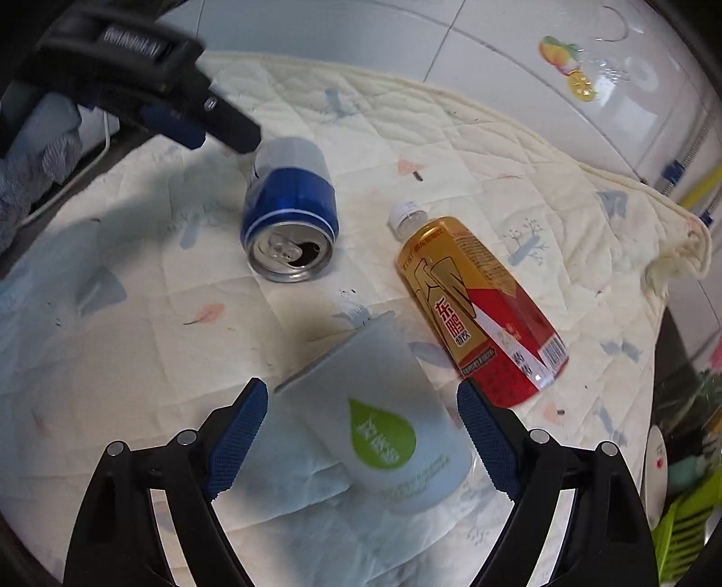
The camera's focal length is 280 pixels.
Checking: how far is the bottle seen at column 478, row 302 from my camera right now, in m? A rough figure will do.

Approximately 0.16 m.

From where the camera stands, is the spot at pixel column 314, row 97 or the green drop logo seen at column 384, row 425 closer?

The green drop logo seen at column 384, row 425.

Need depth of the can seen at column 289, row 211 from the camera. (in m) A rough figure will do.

Approximately 0.15 m.

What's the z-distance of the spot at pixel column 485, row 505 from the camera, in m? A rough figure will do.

Approximately 0.14 m.

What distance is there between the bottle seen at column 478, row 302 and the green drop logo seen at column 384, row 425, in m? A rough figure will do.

Approximately 0.10 m.

